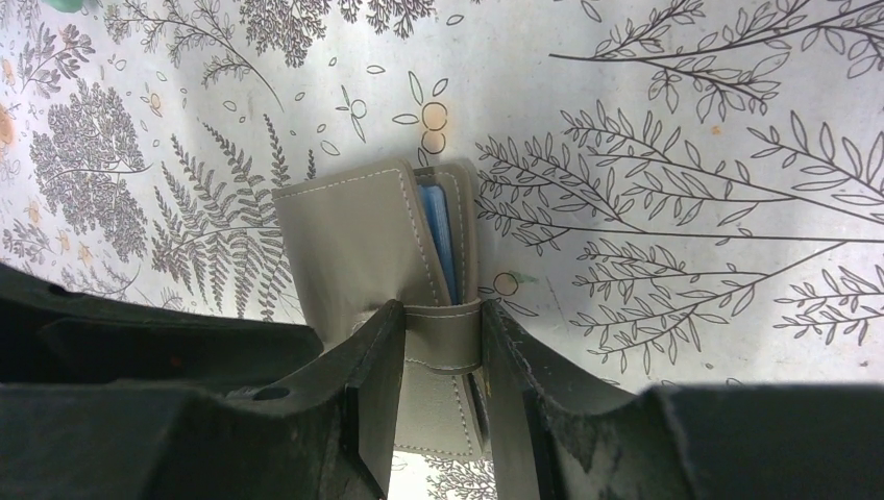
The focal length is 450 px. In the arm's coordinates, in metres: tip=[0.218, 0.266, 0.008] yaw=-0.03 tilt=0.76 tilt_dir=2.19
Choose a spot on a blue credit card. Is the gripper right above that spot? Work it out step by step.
Blue credit card: at (431, 192)
Spot straight below the gripper: (443, 310)
Gap right in the image ≈ -0.003 m
Gap up in the image ≈ 0.039 m
Image right, in the arm's axes = (cos(yaw), sin(yaw)) = (cos(-0.03), sin(-0.03)) = (1.000, -0.030)
Image up, in the arm's axes = (-sin(yaw), cos(yaw)) = (0.030, 1.000)
Move = gap right × image right + gap up × image up = -0.003 × (1.000, -0.030) + 0.039 × (0.030, 1.000) = (-0.002, 0.039) m
Goal = tip + move = (0.218, 0.266) + (-0.002, 0.039) = (0.216, 0.305) m
Distance to move = √((-0.002)² + 0.039²) = 0.039 m
Lined up (within 0.02 m)? 0.039 ≥ 0.02, so no
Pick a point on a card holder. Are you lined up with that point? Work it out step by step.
Card holder: at (354, 223)
Spot straight below the gripper: (443, 310)
Gap right in the image ≈ -0.030 m
Gap up in the image ≈ 0.027 m
Image right, in the arm's axes = (cos(yaw), sin(yaw)) = (cos(-0.03), sin(-0.03)) = (1.000, -0.030)
Image up, in the arm's axes = (-sin(yaw), cos(yaw)) = (0.030, 1.000)
Move = gap right × image right + gap up × image up = -0.030 × (1.000, -0.030) + 0.027 × (0.030, 1.000) = (-0.029, 0.028) m
Goal = tip + move = (0.218, 0.266) + (-0.029, 0.028) = (0.189, 0.294) m
Distance to move = √((-0.029)² + 0.028²) = 0.040 m
Lined up (within 0.02 m)? 0.040 ≥ 0.02, so no
